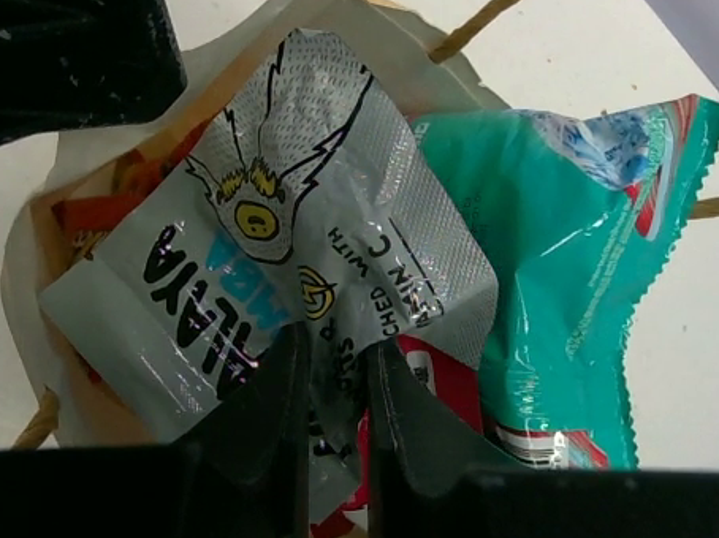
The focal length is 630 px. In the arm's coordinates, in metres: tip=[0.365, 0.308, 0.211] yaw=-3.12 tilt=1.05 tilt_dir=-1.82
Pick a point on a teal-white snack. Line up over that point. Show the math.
Teal-white snack: pixel (577, 206)
Spot straight below the gripper: (339, 342)
Error right in the image ≈ 0.034 m
Error up in the image ≈ 0.028 m
Image right, in the arm's axes = (cos(yaw), sin(yaw)) = (cos(-3.12), sin(-3.12)) = (-1.000, -0.022)
Image up, in the arm's axes = (-sin(yaw), cos(yaw)) = (0.022, -1.000)
Move = error right * image right + error up * image up = 0.034 * (-1.000, -0.022) + 0.028 * (0.022, -1.000) = (-0.033, -0.029) m
Goal = tip + move = (0.365, 0.308) + (-0.033, -0.029) = (0.332, 0.279) m
Distance to move = sqrt((-0.033)^2 + (-0.029)^2) = 0.044 m
Lined up to begin with (within 0.02 m)? 0.044 >= 0.02, so no
